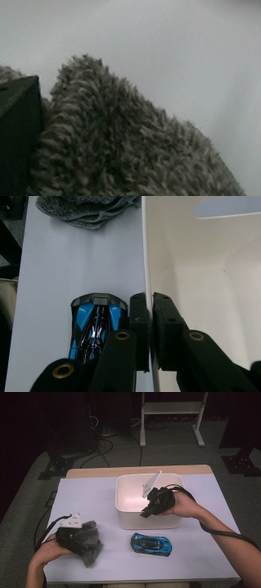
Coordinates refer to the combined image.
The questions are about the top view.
<question>So how far away from us is the cloth @ (140, 183) in this picture (millimeters)?</question>
<answer>125 millimetres</answer>
<question>Is the distance from the camera to point (185, 183) greater than the distance to point (13, 8)? Write 1 for yes and 0 for no.</question>
<answer>0</answer>
<question>Relative to the camera, is point (81, 114) farther off than point (43, 67)? Write 1 for yes and 0 for no.</question>
<answer>0</answer>
<question>Find the distance between point (129, 169) and the camera. (in millimeters)</question>
<answer>131 millimetres</answer>
